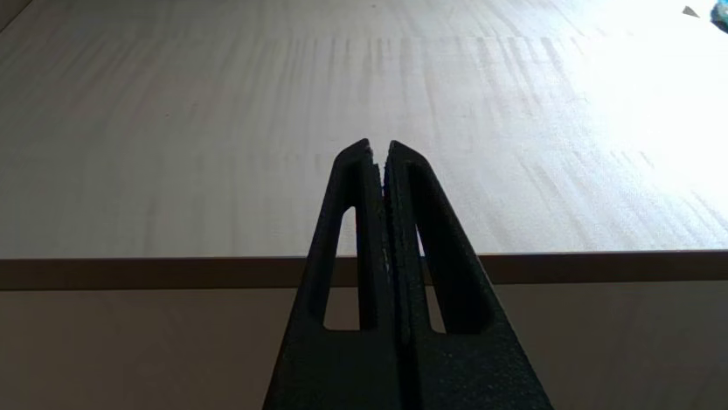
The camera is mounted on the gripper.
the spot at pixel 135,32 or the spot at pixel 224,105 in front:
the spot at pixel 224,105
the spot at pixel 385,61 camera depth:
319 mm
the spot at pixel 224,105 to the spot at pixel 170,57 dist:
61 mm
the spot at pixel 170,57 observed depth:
312 mm
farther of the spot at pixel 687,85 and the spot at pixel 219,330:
the spot at pixel 687,85
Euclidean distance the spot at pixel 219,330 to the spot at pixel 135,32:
202 mm
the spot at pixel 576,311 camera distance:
236 mm
